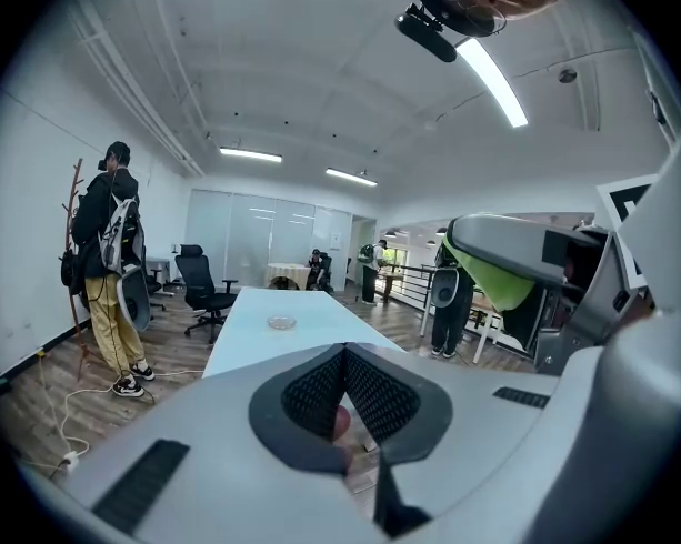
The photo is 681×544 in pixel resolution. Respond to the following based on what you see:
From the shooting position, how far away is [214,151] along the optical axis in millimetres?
2810

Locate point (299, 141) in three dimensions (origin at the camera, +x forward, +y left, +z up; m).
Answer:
(3.013, 0.900, 2.852)

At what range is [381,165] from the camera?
391.9 centimetres

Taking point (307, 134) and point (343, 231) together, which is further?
point (343, 231)

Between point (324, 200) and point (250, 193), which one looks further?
point (324, 200)

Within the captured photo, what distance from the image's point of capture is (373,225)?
5.35 meters

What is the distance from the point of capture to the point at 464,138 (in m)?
2.20

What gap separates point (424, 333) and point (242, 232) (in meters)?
4.38

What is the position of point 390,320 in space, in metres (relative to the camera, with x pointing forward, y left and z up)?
(2.988, -0.930, -0.906)

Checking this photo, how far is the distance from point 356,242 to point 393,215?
1.61 meters

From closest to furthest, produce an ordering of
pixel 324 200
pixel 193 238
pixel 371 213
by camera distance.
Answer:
1. pixel 193 238
2. pixel 324 200
3. pixel 371 213

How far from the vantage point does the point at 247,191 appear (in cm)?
351.5

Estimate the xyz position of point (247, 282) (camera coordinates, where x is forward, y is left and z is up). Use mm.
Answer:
(3848, 2326, -276)

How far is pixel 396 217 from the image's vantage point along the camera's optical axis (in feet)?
14.80

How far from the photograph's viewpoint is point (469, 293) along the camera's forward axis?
65.45 inches

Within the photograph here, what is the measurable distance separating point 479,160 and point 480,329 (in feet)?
10.75

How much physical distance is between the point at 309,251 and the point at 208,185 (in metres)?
3.07

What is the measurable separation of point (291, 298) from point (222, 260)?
10.768ft

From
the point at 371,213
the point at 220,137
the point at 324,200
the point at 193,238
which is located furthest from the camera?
the point at 371,213

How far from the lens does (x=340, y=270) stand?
4.88 m

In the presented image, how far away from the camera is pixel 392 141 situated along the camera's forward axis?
291.5 centimetres

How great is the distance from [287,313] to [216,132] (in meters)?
4.17

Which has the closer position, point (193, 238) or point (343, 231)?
point (193, 238)
